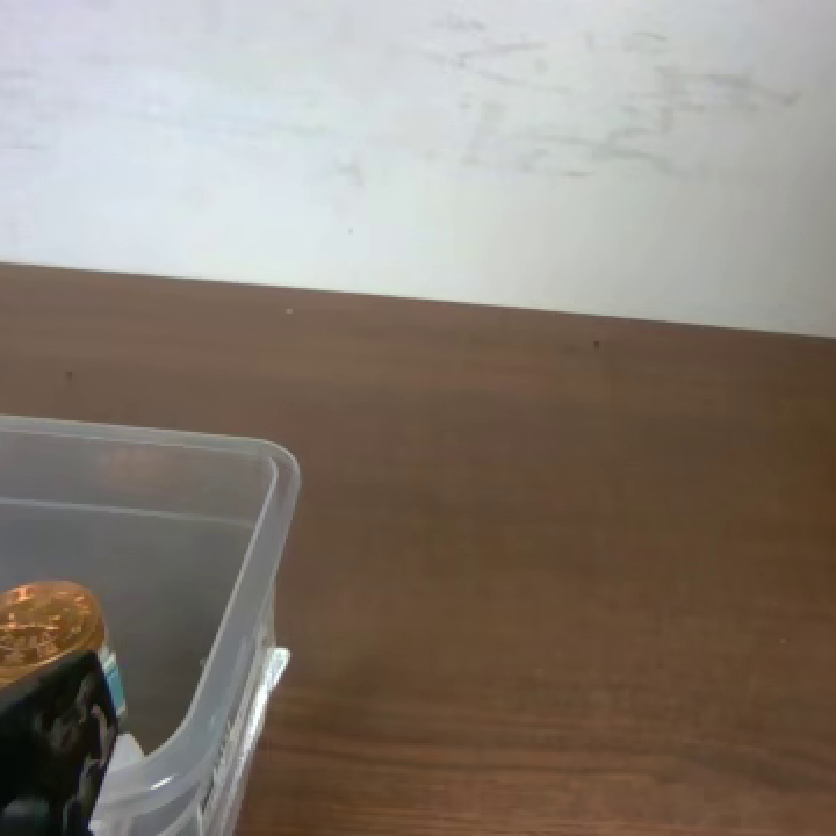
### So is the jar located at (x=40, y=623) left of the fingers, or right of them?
left

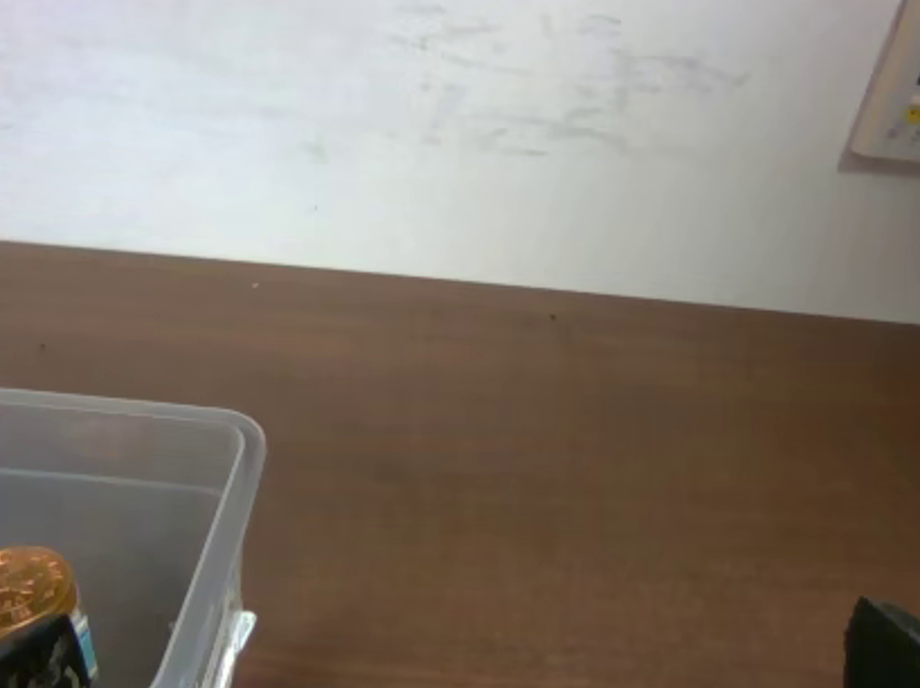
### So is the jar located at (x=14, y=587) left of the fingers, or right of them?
left

